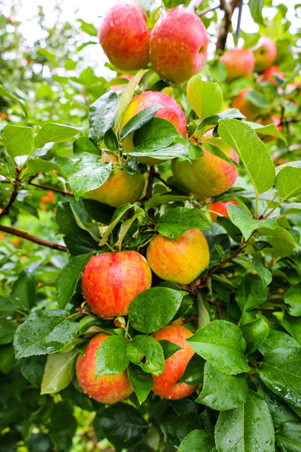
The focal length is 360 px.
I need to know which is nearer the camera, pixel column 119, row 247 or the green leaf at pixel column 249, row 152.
The green leaf at pixel column 249, row 152.
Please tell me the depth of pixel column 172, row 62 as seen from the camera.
Approximately 48.3 centimeters.
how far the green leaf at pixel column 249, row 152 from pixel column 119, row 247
Approximately 18.1 centimeters.
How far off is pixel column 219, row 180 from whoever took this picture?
Approximately 45.0 centimeters.
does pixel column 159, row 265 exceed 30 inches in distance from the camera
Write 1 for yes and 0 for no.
0
